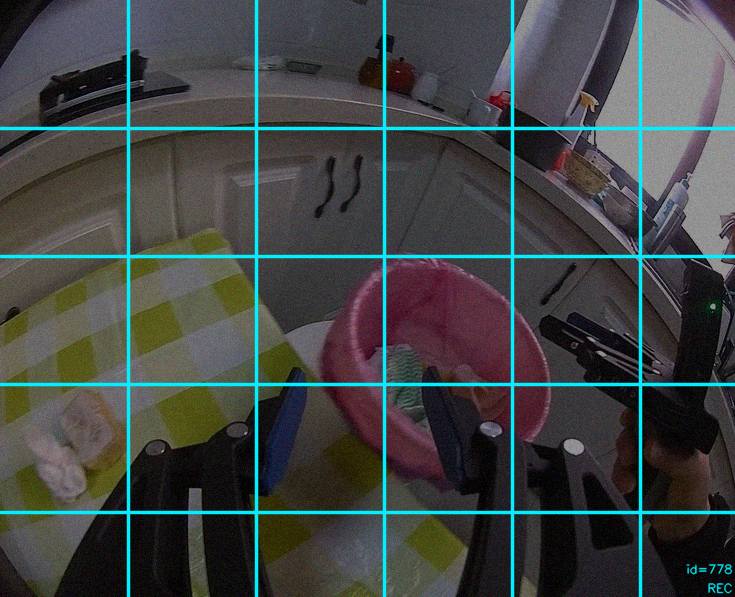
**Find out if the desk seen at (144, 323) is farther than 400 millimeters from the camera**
Nope.

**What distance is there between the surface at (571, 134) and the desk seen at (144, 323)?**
1287 millimeters.

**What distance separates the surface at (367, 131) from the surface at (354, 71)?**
629 millimeters.

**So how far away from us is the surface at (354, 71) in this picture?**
808 millimeters.

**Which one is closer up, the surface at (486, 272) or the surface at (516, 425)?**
The surface at (516, 425).

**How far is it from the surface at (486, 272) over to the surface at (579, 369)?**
346 millimeters.

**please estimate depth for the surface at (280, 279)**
599 millimeters.

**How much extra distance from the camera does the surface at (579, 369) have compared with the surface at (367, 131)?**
96 millimeters.

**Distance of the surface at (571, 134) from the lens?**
749 millimeters.

